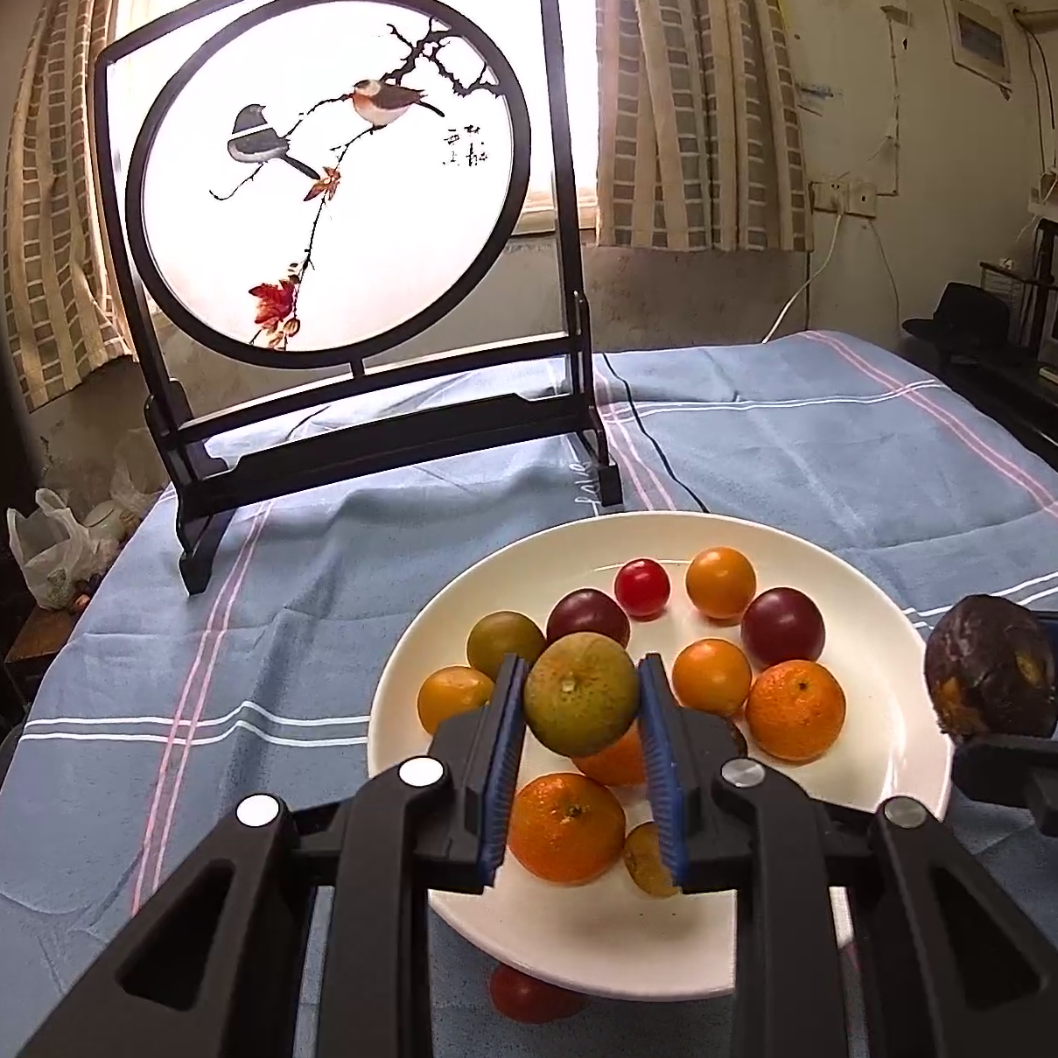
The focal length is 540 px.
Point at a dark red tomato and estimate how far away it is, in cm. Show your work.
Pixel: (642, 585)
Opposite edges: (621, 567), (664, 609)
Size in pixels = √((664 - 621)² + (609 - 567)²) = 60 px
Physical size ≈ 3.1 cm
Depth = focal length · physical size / size in pixels = 540 · 3.1 / 60 = 27.9 cm
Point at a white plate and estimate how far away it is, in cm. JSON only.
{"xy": [609, 941], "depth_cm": 15.1}
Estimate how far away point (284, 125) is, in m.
0.242
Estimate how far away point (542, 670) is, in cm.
10.9
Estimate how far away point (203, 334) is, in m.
0.300
